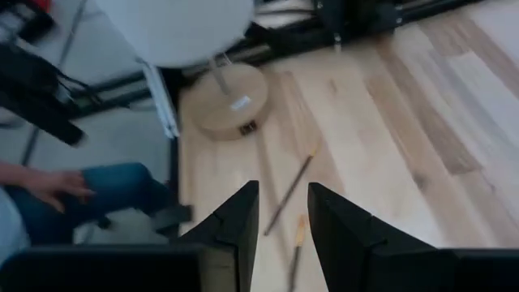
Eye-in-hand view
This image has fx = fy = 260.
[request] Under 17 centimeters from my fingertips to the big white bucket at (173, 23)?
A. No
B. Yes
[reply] A
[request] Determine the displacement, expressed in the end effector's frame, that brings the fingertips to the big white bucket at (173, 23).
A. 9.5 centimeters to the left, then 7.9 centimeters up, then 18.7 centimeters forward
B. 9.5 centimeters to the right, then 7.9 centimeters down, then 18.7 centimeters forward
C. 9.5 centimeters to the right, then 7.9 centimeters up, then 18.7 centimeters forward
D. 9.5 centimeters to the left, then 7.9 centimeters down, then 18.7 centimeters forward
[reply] A
